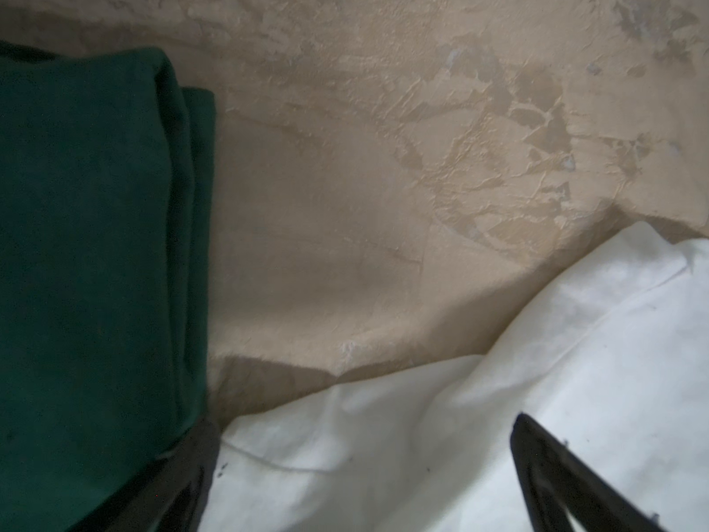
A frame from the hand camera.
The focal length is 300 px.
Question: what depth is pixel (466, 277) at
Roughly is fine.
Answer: 6 inches

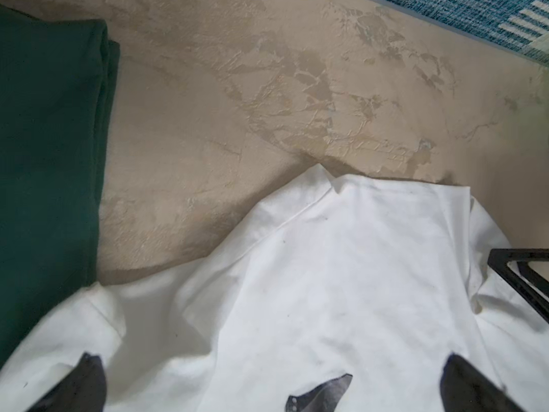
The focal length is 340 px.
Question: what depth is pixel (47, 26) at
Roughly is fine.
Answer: 8 inches

